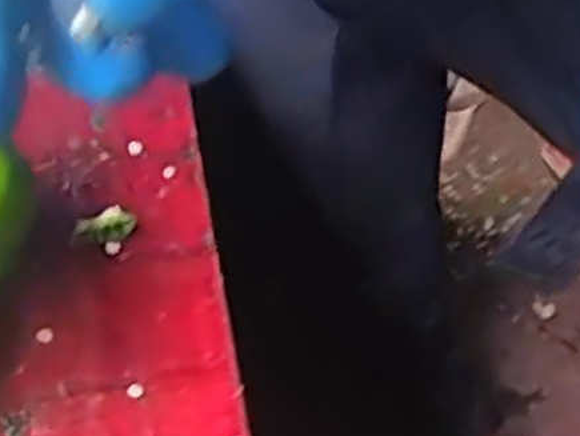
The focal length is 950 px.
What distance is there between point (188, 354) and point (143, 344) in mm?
14

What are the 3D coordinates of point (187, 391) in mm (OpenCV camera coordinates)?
(-30, 50, 271)

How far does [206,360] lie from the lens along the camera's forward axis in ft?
0.911

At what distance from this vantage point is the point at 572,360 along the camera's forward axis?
73.5 cm

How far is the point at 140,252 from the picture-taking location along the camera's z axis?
30.0 centimetres

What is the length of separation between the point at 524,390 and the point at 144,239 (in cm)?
48.5

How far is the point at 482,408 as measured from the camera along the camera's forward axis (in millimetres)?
711

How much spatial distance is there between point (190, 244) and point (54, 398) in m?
0.069

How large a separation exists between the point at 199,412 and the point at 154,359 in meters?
0.021

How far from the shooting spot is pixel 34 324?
27.5 cm

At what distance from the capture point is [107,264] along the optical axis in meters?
0.294

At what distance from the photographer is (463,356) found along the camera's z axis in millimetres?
722

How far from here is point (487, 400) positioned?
28.21 inches

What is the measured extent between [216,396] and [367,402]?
0.431 m

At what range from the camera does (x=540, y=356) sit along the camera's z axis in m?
0.733

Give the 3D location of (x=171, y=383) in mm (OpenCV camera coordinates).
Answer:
(-35, 48, 272)

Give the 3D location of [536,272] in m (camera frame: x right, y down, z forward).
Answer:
(0.110, 0.025, 0.445)
